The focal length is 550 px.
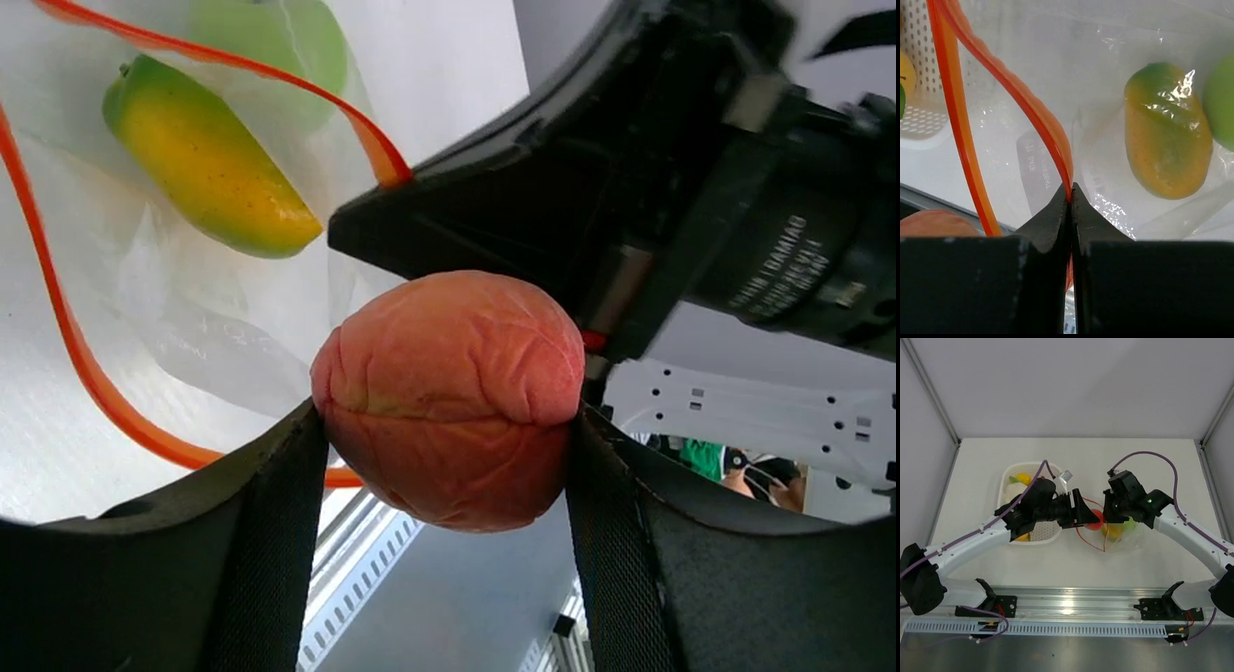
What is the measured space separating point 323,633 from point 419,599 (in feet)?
0.403

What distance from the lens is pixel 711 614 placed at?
6.4cm

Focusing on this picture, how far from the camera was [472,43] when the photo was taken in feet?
1.675

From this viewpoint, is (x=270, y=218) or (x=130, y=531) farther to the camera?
(x=270, y=218)

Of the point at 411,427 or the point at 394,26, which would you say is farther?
the point at 394,26

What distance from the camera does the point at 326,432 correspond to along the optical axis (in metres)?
0.132

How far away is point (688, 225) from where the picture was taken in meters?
0.139

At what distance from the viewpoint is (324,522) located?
15.92 inches

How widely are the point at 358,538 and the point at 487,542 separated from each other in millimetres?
220

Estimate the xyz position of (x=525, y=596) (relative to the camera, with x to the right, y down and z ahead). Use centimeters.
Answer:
(9.9, 33.9, 70.0)

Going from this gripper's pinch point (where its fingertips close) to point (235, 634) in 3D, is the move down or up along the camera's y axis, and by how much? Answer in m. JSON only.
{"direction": "down", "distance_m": 0.027}

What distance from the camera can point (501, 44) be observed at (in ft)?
1.812

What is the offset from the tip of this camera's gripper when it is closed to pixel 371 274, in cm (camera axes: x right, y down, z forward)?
(-5.8, -6.4, 27.7)

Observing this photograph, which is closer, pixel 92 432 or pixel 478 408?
pixel 478 408

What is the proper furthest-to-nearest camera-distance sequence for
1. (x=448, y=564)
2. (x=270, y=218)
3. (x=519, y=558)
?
(x=519, y=558)
(x=448, y=564)
(x=270, y=218)

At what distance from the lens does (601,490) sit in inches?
4.22

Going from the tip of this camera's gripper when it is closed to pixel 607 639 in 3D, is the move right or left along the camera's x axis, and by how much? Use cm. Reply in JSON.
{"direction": "right", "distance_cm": 3.2}

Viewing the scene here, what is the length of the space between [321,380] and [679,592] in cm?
8.6

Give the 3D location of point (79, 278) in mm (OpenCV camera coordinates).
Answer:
(-178, -27, 263)

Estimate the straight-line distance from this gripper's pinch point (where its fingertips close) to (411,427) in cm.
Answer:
3.5

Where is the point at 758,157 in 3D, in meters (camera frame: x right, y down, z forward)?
(0.072, -0.041, 0.126)

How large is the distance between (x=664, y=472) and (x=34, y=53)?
1.001 ft

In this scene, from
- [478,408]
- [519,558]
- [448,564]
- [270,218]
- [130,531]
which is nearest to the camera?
[130,531]

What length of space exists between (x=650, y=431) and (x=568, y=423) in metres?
0.327

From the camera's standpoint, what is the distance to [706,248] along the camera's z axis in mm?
141

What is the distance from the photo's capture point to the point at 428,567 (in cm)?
51.7

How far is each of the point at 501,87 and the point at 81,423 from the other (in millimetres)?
478
